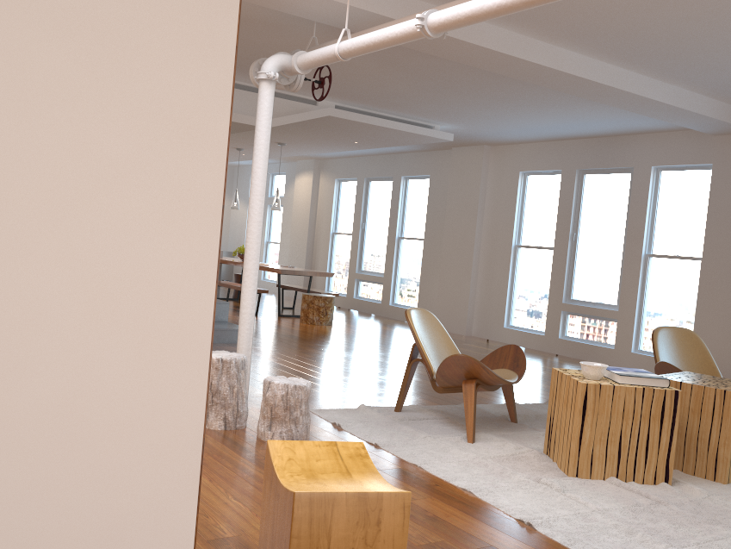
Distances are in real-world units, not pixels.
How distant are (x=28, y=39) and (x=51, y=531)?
796 mm

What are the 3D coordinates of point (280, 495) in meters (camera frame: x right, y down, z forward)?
(-0.26, 0.66, 2.29)

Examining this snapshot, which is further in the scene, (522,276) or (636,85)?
(522,276)

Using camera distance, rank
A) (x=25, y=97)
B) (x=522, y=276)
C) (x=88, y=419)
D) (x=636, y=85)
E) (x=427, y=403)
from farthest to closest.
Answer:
1. (x=522, y=276)
2. (x=636, y=85)
3. (x=427, y=403)
4. (x=88, y=419)
5. (x=25, y=97)

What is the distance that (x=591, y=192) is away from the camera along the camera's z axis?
9.42 m

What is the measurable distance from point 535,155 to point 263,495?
8.30 meters

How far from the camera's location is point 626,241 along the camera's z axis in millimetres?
8855

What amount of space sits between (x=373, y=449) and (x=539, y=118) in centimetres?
530

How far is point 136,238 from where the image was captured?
4.31 ft

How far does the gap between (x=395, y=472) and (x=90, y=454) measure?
2711 millimetres

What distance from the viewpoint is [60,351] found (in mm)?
1257

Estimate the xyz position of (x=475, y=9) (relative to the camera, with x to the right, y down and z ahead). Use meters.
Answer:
(0.50, -1.21, 3.49)

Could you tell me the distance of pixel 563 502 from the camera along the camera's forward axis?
3.58 m

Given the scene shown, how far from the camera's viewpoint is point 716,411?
422 cm

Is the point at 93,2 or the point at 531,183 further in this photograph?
the point at 531,183

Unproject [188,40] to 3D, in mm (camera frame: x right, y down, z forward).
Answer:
(-309, -406, 1336)

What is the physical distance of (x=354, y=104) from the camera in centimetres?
864

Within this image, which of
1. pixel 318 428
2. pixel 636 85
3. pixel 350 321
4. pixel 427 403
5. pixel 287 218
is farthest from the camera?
pixel 287 218

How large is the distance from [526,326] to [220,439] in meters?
6.68

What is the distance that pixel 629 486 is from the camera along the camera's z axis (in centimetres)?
387

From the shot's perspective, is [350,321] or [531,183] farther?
[350,321]

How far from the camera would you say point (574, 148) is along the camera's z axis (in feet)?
31.4

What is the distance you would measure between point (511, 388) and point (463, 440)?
750 millimetres
